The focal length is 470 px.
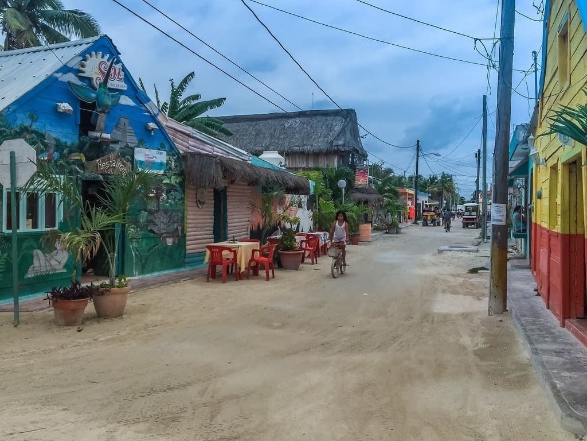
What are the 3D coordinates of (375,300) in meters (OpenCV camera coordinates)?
(1.61, 1.56, 9.25)

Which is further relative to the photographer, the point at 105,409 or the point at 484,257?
the point at 484,257

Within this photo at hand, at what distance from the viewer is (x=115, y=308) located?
723 cm

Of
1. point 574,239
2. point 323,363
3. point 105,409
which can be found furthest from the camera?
point 574,239

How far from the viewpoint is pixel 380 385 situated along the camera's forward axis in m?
4.69

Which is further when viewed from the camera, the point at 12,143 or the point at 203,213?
the point at 203,213

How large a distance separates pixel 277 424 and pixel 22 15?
73.4 ft

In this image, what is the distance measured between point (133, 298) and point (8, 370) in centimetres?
392

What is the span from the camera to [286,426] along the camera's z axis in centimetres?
375

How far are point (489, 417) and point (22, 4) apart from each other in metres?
23.7

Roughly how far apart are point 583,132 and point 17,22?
20.5 metres

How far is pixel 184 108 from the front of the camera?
2031 cm

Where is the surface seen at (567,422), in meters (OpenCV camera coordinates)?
(2.13, 1.57, 3.66)

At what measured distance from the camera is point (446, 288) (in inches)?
420

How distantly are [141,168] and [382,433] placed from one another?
341 inches

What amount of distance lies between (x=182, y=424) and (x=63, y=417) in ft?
3.29

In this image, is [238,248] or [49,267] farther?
[238,248]

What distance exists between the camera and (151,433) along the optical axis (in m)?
3.62

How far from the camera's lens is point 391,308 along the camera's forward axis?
8484mm

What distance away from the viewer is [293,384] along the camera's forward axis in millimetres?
4695

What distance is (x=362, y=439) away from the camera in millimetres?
3551

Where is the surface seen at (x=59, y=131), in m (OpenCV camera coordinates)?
(-4.30, -1.64, 8.65)

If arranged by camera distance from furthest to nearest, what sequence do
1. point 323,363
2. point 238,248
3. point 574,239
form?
point 238,248 → point 574,239 → point 323,363
